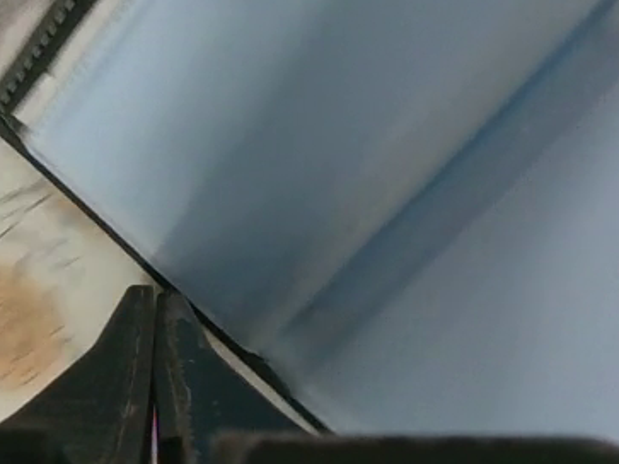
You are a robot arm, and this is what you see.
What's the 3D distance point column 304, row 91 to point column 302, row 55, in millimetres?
about 7 mm

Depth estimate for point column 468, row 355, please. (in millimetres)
about 141 mm

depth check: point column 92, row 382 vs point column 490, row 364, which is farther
point column 490, row 364

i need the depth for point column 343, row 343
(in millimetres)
about 143 mm

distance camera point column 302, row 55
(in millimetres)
about 137 mm

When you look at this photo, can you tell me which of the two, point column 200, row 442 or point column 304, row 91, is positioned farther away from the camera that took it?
point column 304, row 91

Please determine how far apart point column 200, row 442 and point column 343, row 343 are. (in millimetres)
about 72 mm

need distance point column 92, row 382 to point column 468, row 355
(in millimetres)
about 75 mm

